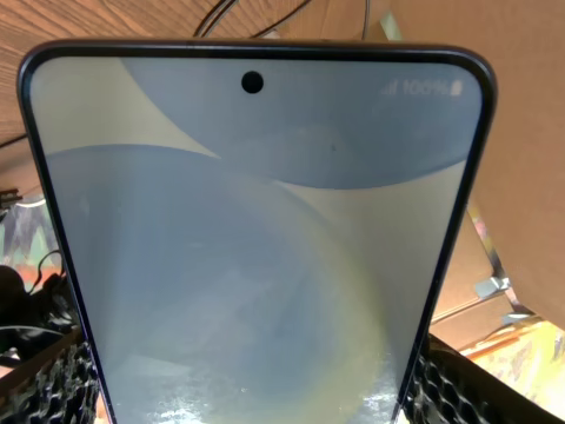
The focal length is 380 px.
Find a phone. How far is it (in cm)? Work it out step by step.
Position in the image: (257, 164)
Edges: (57, 231), (457, 231)
Span in the image = 457 - 57 = 400 px
Actual span ≈ 7.4 cm
Distance from the camera = focal length * actual span / span in the image = 380 * 7.4 / 400 = 7.0 cm
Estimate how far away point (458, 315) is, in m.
1.038
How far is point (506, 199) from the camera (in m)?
0.762
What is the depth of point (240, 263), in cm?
7.4
